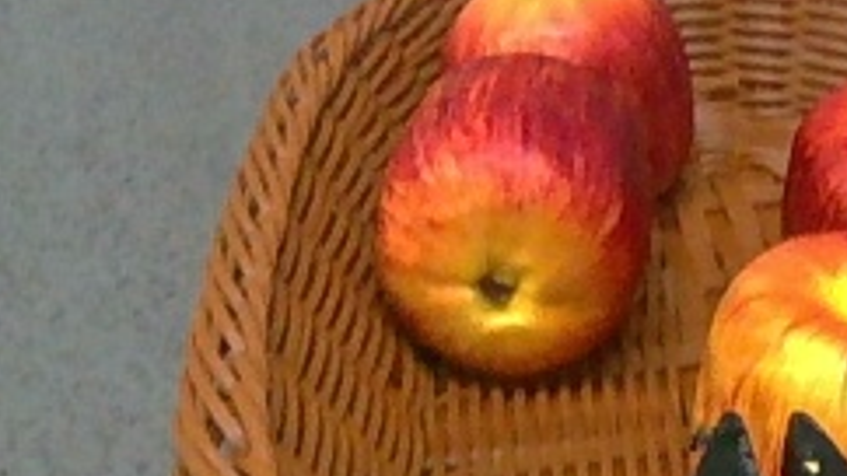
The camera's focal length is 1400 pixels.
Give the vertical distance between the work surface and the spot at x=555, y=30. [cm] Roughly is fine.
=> 8 cm
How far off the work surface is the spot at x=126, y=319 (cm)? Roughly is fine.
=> 0 cm
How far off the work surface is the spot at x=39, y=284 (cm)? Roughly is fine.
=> 0 cm
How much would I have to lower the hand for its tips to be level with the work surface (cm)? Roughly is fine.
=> 16 cm
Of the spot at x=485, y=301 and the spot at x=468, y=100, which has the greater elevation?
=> The spot at x=468, y=100
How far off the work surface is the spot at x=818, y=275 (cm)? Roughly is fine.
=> 7 cm
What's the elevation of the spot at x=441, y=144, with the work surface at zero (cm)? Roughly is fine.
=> 7 cm
